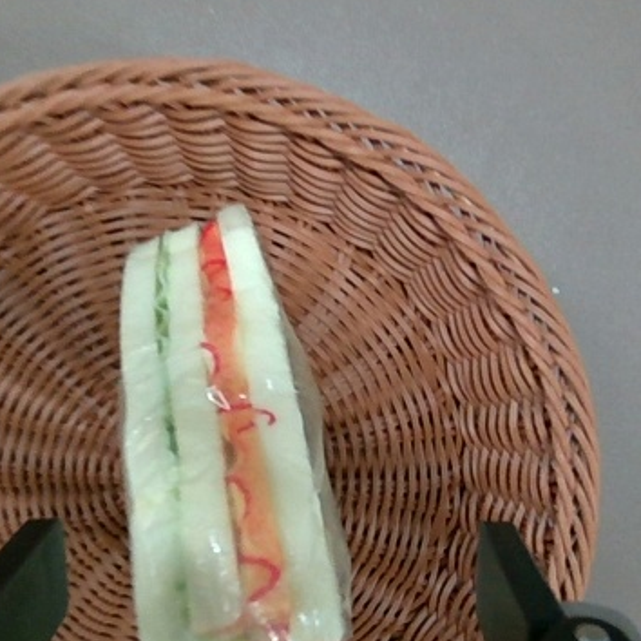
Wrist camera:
- the sandwich located at (218, 480) left or right of hand: left
